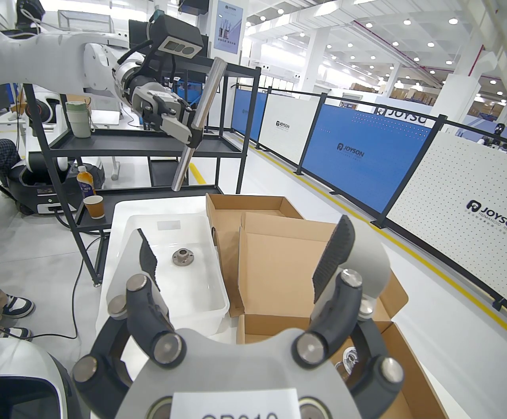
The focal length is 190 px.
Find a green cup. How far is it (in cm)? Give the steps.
Pixel: (78, 118)
Edges: (69, 120), (89, 118)
Size in pixels = sqrt((89 - 69)^2 + (120 - 118)^2) = 20 px
True size ≈ 8.5 cm
Distance from the camera = focal length * true size / size in pixels = 190 * 8.5 / 20 = 80.8 cm
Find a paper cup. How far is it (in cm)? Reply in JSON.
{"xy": [96, 205], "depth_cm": 98.3}
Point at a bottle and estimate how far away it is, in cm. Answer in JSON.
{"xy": [83, 180], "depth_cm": 100.4}
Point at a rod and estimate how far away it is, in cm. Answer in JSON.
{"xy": [199, 118], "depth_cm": 26.8}
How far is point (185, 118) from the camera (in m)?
0.302
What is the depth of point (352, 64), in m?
4.799
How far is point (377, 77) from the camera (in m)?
4.931
